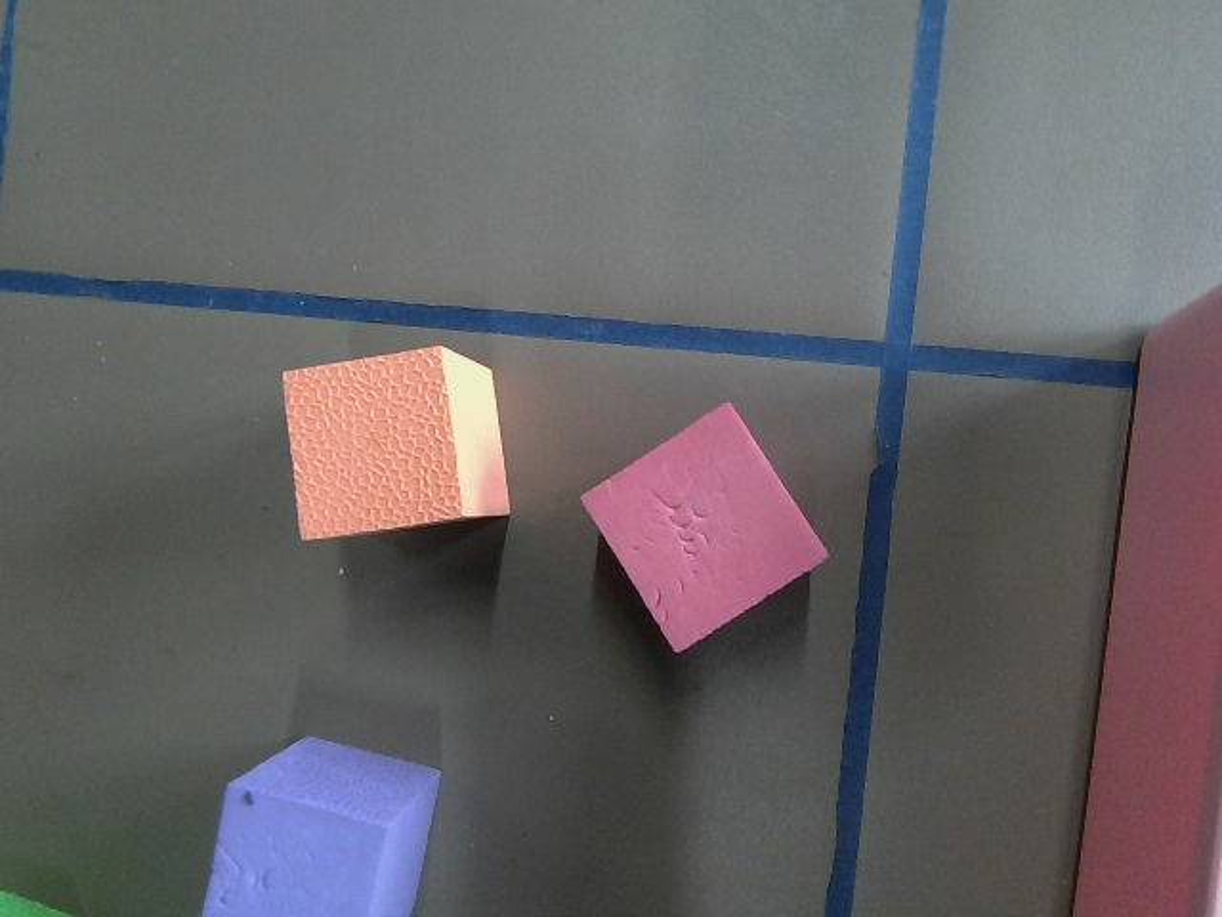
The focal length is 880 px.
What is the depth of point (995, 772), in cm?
33.1
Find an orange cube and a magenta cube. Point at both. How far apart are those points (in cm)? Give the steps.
Orange cube: pixel (394, 469), depth ≈ 30.3 cm
Magenta cube: pixel (703, 526), depth ≈ 29.2 cm
Difference across the image ≈ 10.7 cm
Depth difference = 30.3 - 29.2 = 1.1 cm
Straight-line distance = sqrt(difference across the image^2 + depth difference^2) = sqrt(10.7^2 + 1.1^2) = 10.8 cm
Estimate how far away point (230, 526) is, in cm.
37.5
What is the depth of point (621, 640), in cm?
35.2
